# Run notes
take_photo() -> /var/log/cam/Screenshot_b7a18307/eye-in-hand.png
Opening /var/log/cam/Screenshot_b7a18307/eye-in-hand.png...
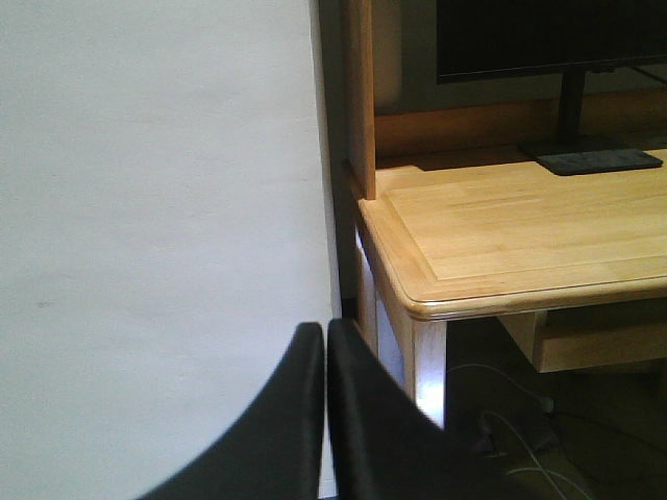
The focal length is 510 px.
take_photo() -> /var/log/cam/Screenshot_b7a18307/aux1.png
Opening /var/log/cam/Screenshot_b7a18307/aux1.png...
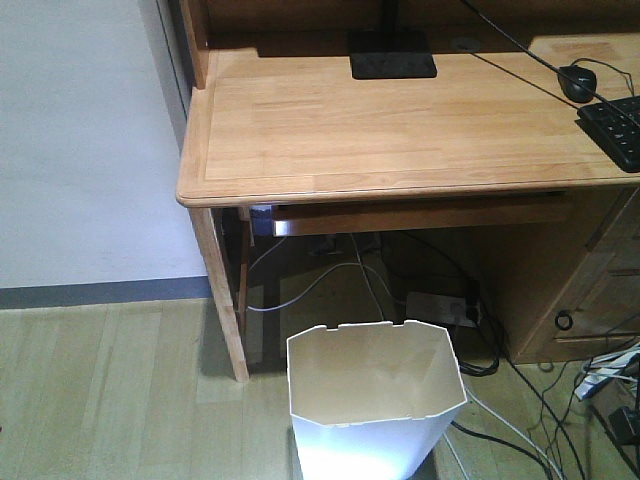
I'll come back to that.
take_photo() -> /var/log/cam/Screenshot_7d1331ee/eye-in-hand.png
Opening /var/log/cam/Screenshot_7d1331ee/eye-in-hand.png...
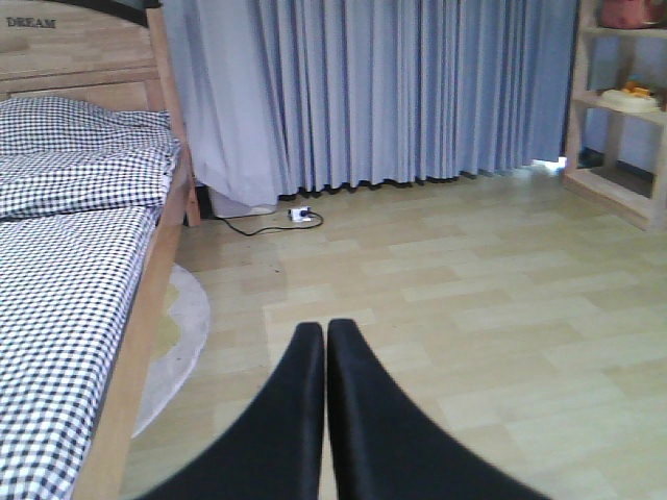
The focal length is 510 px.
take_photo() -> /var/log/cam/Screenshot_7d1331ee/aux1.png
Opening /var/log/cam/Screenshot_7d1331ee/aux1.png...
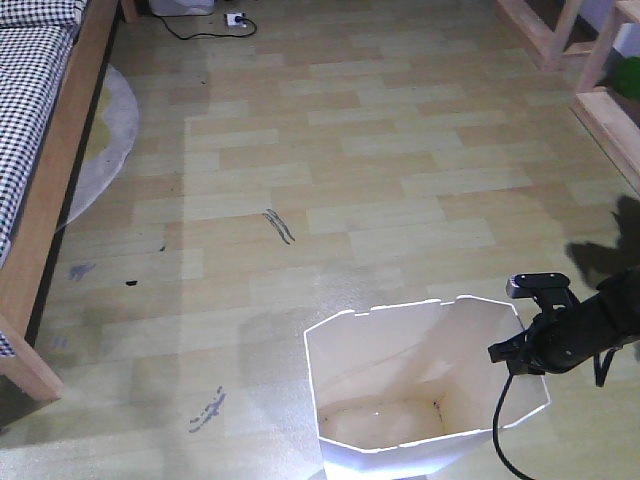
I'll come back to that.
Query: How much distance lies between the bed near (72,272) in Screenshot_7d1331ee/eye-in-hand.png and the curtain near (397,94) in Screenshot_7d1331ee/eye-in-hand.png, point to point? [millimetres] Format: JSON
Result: {"estimate_mm": 1955}
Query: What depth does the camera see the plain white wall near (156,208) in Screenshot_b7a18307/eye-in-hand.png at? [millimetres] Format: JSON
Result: {"estimate_mm": 766}
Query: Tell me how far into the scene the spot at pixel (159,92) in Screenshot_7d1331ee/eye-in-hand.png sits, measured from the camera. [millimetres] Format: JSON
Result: {"estimate_mm": 2286}
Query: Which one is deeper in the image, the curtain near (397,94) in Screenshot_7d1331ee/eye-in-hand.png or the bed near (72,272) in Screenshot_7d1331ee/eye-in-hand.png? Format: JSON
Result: {"estimate": "curtain"}
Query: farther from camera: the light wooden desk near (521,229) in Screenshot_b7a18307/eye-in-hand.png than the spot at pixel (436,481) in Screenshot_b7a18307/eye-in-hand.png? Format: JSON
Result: {"estimate": true}
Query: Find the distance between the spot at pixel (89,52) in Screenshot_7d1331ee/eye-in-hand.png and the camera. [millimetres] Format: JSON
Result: {"estimate_mm": 2182}
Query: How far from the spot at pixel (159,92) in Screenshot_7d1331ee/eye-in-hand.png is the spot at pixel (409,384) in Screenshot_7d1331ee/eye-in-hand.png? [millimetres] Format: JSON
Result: {"estimate_mm": 1648}
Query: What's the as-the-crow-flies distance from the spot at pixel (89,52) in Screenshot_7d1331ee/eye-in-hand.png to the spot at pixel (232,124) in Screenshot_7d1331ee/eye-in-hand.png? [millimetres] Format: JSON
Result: {"estimate_mm": 665}
